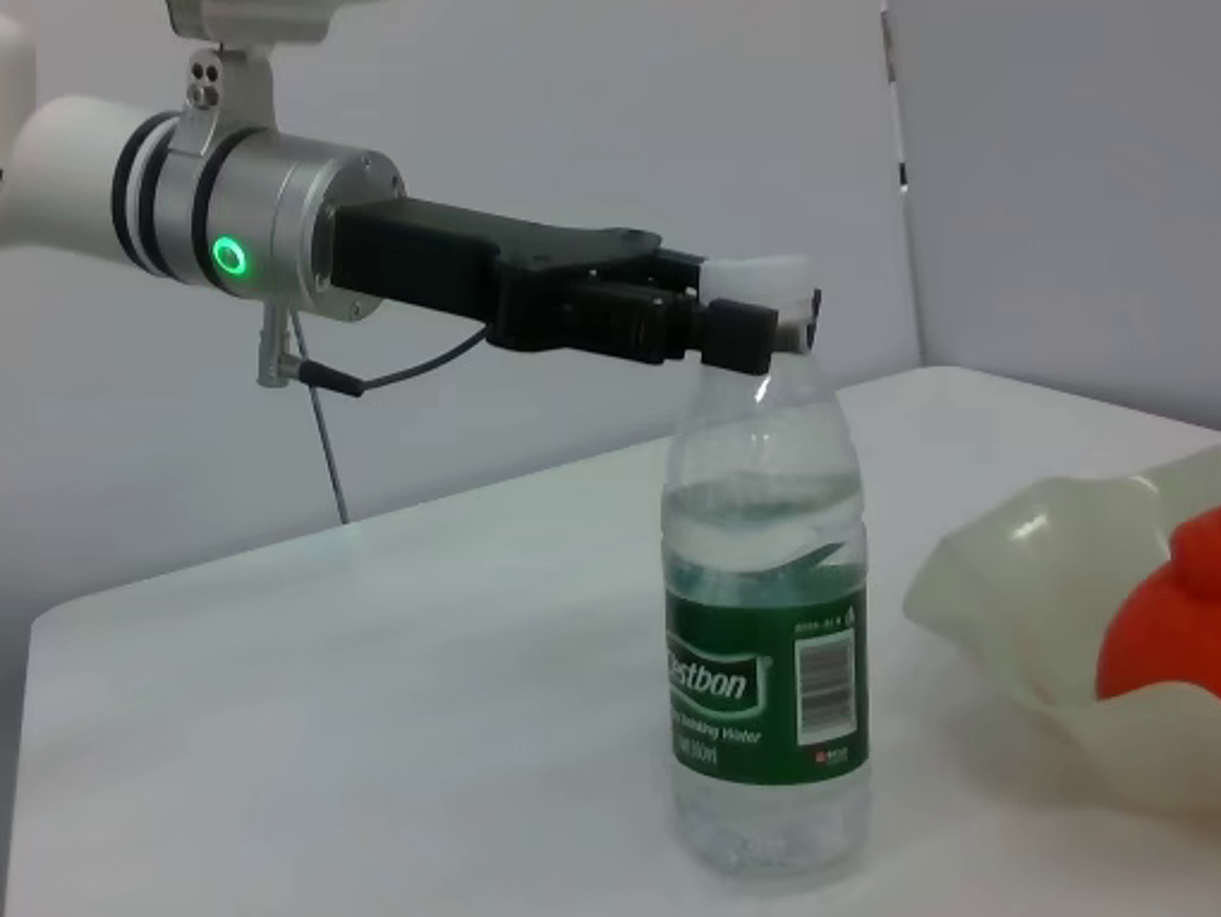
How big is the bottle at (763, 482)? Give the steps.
Actual span ≈ 17.1 cm
Edge pixels: (760, 262), (769, 875)
Apparent span = √((769 − 760)² + (875 − 262)²) = 613 px
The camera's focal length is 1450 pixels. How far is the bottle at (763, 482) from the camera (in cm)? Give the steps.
Distance from the camera = focal length × actual span ÷ apparent span = 1450 × 17.1 ÷ 613 = 40.4 cm
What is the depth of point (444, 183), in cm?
85.9
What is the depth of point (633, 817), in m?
0.48
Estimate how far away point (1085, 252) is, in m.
0.81
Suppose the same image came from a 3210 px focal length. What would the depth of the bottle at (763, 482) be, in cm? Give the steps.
Distance from the camera = focal length × actual span ÷ apparent span = 3210 × 17.1 ÷ 613 = 89.5 cm
